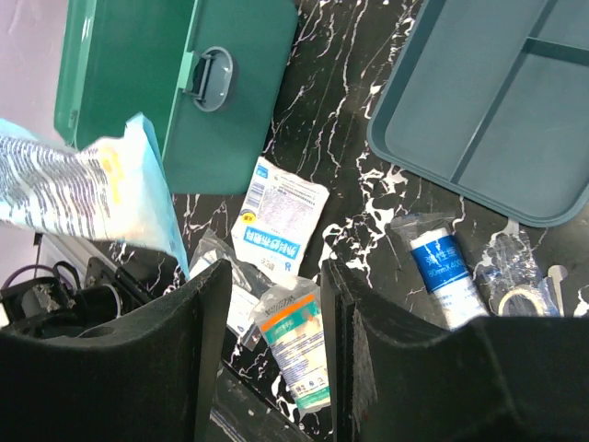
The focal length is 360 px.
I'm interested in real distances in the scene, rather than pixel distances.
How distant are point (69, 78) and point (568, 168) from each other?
1.763 ft

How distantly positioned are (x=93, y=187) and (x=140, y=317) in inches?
4.46

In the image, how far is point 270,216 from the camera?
1.204 ft

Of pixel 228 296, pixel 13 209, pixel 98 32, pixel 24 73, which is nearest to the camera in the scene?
pixel 228 296

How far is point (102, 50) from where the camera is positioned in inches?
14.52

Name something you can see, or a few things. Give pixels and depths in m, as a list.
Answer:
- blue-labelled roll [441,267]: 0.262 m

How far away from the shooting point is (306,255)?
1.199ft

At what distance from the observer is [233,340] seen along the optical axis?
42.8 cm

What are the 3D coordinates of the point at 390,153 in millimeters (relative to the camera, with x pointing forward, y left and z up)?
(306, -81, 60)

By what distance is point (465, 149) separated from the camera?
0.26 m

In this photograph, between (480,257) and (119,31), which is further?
(119,31)

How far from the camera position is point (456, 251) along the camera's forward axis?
10.48 inches

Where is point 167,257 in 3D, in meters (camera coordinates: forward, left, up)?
(0.493, 0.173, -0.045)

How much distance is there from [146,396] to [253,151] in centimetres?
33.2

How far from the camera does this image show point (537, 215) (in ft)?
0.82

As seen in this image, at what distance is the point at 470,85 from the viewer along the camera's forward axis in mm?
273

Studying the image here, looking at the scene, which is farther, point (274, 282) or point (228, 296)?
point (274, 282)

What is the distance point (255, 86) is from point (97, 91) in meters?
0.18
